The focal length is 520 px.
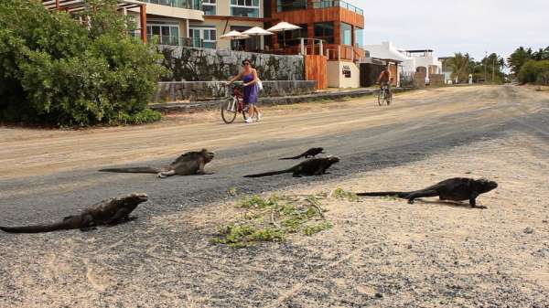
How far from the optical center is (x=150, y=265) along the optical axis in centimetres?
360

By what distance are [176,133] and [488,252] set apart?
33.1ft

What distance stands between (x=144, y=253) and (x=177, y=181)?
291 centimetres

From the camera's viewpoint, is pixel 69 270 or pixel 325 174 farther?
pixel 325 174

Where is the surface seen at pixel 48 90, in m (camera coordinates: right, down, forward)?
(-6.33, -1.79, 14.46)

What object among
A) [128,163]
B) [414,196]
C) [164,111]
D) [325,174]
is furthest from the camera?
[164,111]

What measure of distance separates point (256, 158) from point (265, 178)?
71.6 inches

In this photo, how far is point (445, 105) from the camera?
21703mm

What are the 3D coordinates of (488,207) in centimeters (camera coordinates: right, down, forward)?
(214, 53, 518)

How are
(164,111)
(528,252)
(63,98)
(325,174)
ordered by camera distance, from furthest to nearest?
(164,111) > (63,98) > (325,174) > (528,252)

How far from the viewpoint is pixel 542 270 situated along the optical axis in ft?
11.1

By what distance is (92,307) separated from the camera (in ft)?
9.57

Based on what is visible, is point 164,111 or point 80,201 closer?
point 80,201

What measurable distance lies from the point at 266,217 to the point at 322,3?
1502 inches

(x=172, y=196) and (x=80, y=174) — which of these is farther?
(x=80, y=174)

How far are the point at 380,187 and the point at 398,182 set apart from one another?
44 centimetres

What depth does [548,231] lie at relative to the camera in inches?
169

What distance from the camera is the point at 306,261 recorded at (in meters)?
3.60

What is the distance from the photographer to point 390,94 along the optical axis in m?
23.4

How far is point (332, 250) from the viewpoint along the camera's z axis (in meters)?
3.82

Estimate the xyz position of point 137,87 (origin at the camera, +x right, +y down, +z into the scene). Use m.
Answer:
(-4.19, -2.05, 15.84)

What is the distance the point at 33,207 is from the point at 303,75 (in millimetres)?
28928

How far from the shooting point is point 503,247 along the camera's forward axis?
3863 mm
